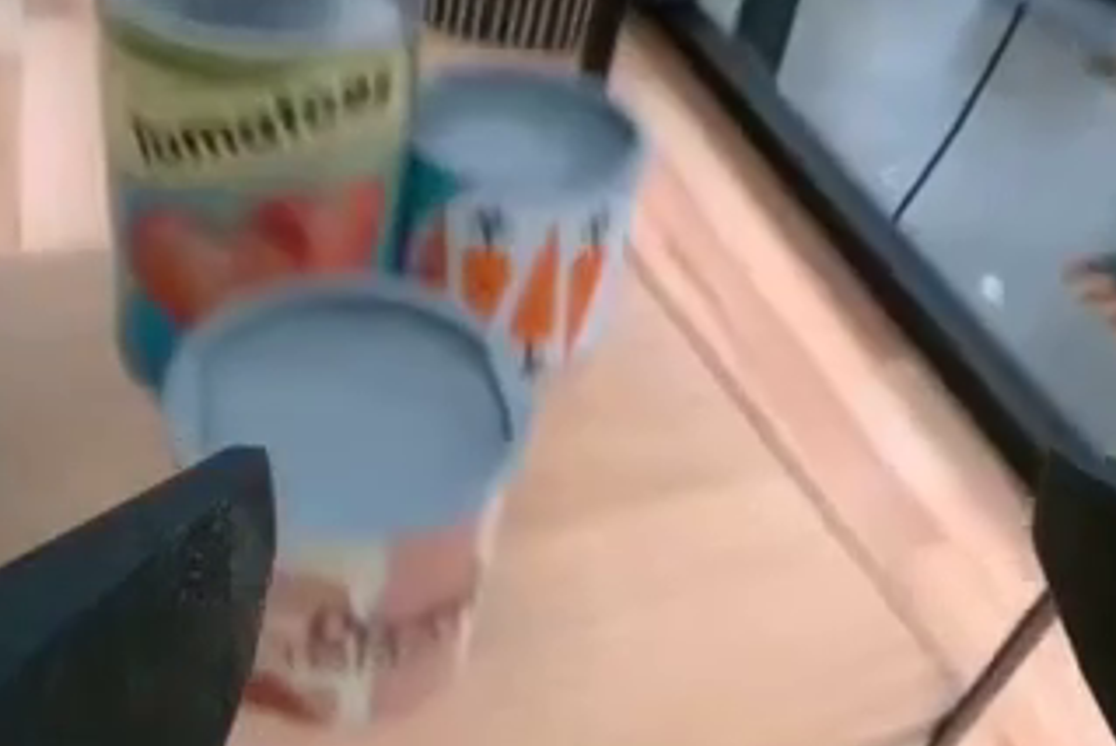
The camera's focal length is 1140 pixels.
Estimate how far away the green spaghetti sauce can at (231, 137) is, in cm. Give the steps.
Real span ≈ 6.1 cm
Endpoints: (105, 147), (409, 125)
Span in pixels = √((409 − 105)² + (147 − 125)²) = 305 px
Distance from the camera = focal length × real span ÷ span in pixels = 1140 × 6.1 ÷ 305 = 22.8 cm
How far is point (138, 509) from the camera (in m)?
0.09
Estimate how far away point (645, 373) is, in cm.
30.4
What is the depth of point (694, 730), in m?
0.23
